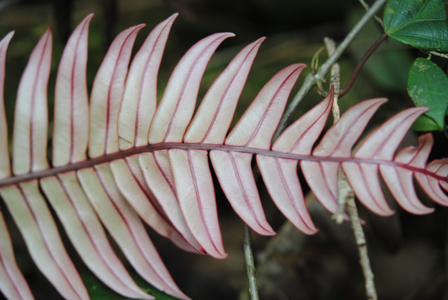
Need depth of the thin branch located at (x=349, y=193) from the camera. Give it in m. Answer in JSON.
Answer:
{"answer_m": 0.209}
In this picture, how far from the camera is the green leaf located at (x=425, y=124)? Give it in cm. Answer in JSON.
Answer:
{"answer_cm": 24.8}
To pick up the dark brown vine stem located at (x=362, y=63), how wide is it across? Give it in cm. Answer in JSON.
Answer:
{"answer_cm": 0.4}
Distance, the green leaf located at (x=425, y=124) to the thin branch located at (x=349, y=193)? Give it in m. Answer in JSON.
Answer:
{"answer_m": 0.091}
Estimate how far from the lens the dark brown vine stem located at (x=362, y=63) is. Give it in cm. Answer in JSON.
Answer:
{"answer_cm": 25.1}
